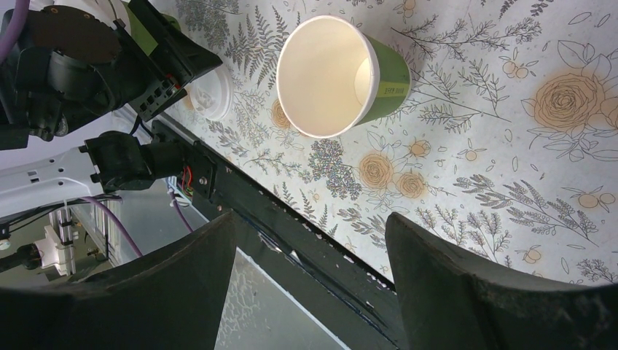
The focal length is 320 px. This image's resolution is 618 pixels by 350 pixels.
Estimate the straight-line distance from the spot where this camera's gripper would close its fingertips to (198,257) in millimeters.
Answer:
61

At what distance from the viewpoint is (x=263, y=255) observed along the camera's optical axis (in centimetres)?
48.9

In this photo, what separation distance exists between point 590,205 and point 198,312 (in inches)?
11.27

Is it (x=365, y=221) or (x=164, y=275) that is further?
(x=365, y=221)

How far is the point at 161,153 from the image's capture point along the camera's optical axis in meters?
0.526

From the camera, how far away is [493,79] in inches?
10.26

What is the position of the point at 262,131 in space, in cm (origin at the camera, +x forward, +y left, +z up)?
(43.9, 6.9, 6.5)

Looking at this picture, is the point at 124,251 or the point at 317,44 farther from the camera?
the point at 124,251

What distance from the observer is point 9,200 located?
38.3 cm

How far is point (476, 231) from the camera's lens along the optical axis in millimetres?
294

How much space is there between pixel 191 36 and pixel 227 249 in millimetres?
470

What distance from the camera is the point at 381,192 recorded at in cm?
34.6

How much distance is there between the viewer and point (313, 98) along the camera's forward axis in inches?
10.80

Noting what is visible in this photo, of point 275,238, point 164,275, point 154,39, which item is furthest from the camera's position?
point 275,238

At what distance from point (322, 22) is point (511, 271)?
20.9 centimetres

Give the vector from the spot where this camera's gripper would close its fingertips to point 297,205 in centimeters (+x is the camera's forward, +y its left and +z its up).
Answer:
(27.8, 1.9, -1.9)

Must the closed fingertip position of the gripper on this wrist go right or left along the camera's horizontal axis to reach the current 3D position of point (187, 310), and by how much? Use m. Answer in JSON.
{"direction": "left", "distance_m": 0.035}

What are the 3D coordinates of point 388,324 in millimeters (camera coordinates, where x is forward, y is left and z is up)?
(374, -91, -173)

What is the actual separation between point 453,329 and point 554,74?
0.246 m

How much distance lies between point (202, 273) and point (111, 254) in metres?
1.059

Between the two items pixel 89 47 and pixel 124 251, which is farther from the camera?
pixel 124 251

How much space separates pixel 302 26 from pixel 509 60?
0.169 metres

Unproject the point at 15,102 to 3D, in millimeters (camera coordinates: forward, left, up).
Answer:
(261, 247, 64)

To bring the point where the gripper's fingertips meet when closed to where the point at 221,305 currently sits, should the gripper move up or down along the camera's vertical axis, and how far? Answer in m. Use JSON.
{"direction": "down", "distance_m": 0.033}

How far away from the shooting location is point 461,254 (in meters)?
0.092

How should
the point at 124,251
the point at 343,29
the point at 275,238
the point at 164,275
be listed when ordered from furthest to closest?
the point at 124,251 → the point at 275,238 → the point at 343,29 → the point at 164,275

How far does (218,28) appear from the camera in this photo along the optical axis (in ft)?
1.484
